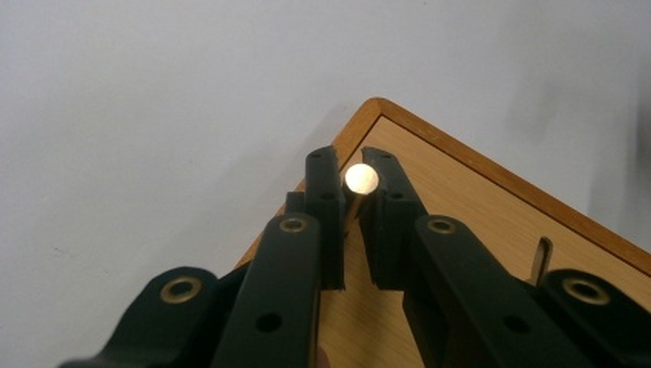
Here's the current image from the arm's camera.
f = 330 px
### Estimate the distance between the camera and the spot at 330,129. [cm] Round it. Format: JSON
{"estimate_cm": 15}

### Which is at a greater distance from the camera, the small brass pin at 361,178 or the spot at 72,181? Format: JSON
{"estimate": "spot at 72,181"}

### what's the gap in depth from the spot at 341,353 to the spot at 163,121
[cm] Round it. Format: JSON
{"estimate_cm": 5}

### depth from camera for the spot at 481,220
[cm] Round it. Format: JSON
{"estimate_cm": 11}

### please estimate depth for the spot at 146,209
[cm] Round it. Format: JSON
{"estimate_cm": 12}

